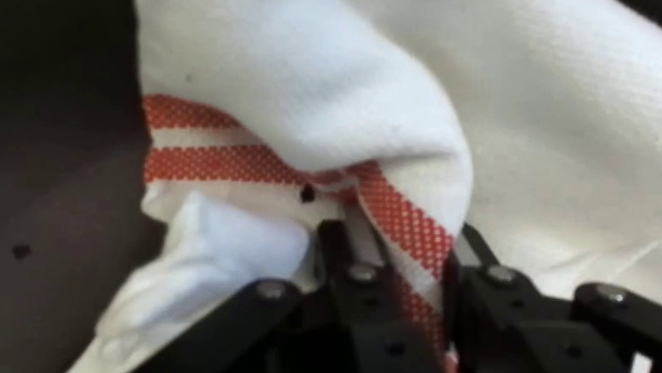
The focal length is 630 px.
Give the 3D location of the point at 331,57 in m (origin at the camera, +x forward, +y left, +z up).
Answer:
(0.127, 0.000, 0.026)

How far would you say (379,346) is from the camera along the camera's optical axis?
0.101 m

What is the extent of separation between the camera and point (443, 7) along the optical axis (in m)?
0.130

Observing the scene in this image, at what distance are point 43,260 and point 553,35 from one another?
132 mm

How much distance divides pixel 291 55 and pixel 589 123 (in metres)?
0.065

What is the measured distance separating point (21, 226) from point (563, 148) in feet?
0.437

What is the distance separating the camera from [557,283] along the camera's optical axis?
0.544 ft

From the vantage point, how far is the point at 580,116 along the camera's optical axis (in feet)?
0.452

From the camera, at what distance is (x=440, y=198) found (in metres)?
0.140

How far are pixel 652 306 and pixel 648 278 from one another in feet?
0.160

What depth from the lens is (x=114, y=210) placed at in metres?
0.159

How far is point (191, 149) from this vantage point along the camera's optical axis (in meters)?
0.148

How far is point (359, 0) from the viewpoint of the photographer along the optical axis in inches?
5.05

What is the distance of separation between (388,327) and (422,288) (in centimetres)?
3.7

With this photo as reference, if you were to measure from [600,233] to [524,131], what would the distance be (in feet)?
0.110

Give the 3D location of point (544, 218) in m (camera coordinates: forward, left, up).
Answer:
(0.160, -0.052, -0.008)

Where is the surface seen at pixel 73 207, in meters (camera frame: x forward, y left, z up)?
(0.157, 0.066, -0.005)

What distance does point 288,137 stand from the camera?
5.24 inches
